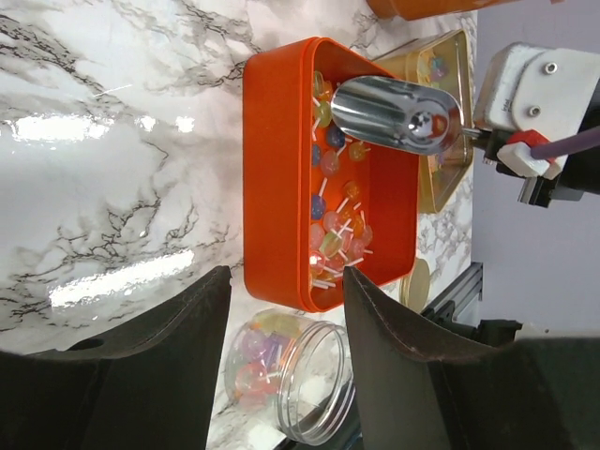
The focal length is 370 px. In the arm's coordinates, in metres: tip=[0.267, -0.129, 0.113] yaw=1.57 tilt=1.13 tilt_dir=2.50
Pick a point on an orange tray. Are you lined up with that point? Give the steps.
Orange tray: at (279, 175)
Going straight down, the gripper lands at: (153, 255)
Gap right in the picture ≈ 0.064 m
Gap up in the picture ≈ 0.048 m
Picture right, in the arm's axes = (cos(yaw), sin(yaw)) = (cos(1.57), sin(1.57)) = (0.001, 1.000)
Picture up, in the arm's axes = (-sin(yaw), cos(yaw)) = (-1.000, 0.001)
Move = gap right × picture right + gap up × picture up = 0.064 × (0.001, 1.000) + 0.048 × (-1.000, 0.001) = (-0.048, 0.064) m
Target = tip + move = (0.267, -0.129) + (-0.048, 0.064) = (0.219, -0.065) m
Distance to move = √((-0.048)² + 0.064²) = 0.080 m
Lined up (within 0.02 m)? 0.080 ≥ 0.02, so no
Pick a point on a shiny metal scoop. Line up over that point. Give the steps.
Shiny metal scoop: at (384, 112)
Going straight down, the gripper lands at: (153, 255)
Gap right in the picture ≈ 0.175 m
Gap up in the picture ≈ 0.107 m
Picture right, in the arm's axes = (cos(yaw), sin(yaw)) = (cos(1.57), sin(1.57)) = (0.001, 1.000)
Picture up, in the arm's axes = (-sin(yaw), cos(yaw)) = (-1.000, 0.001)
Move = gap right × picture right + gap up × picture up = 0.175 × (0.001, 1.000) + 0.107 × (-1.000, 0.001) = (-0.107, 0.175) m
Target = tip + move = (0.267, -0.129) + (-0.107, 0.175) = (0.160, 0.046) m
Distance to move = √((-0.107)² + 0.175²) = 0.205 m
Lined up before the move (within 0.02 m)? 0.205 ≥ 0.02, so no
